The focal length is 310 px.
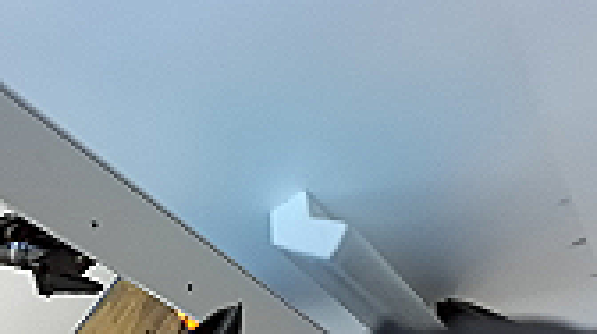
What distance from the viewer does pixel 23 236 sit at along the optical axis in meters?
0.401

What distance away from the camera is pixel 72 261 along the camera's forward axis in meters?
0.401
